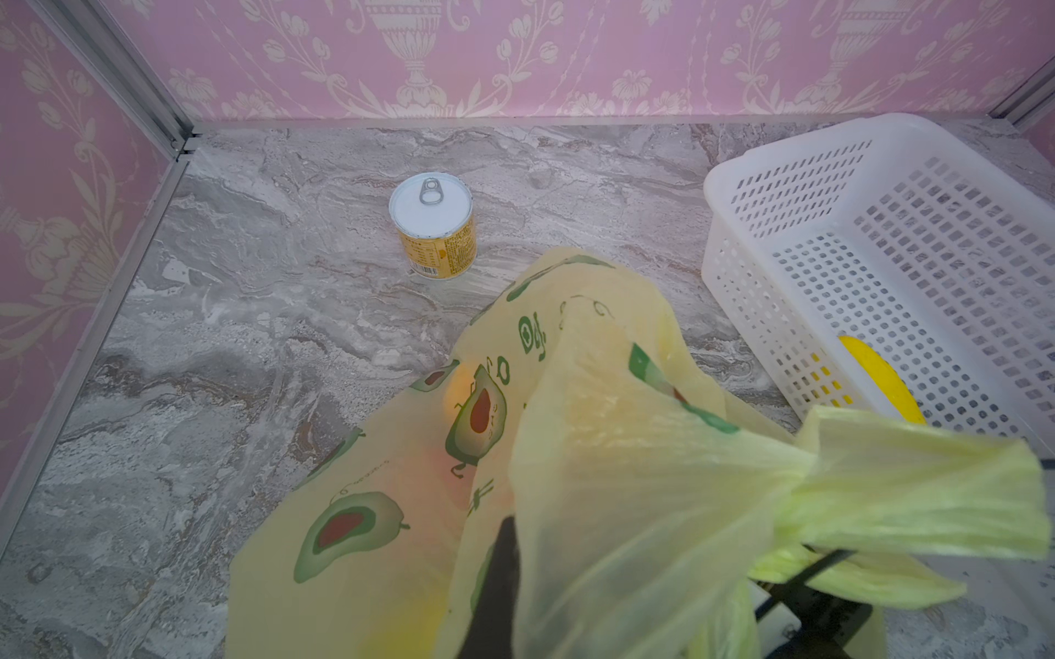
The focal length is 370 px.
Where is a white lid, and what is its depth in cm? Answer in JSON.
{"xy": [430, 204], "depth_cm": 33.9}
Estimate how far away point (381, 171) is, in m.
0.440
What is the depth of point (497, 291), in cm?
37.2
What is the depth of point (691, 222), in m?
0.426
